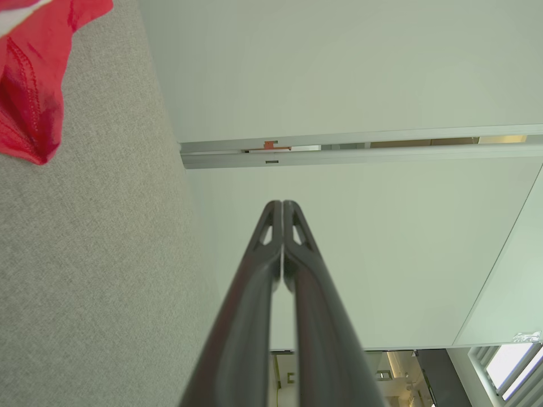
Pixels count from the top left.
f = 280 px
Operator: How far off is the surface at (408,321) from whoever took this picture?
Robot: 1150 mm.
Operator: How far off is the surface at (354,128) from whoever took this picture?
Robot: 689 mm.
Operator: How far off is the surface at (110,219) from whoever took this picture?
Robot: 245 mm.
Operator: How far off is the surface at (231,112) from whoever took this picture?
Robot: 673 mm.
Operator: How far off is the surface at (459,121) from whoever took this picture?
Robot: 674 mm.
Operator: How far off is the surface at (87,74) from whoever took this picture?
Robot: 220 mm.
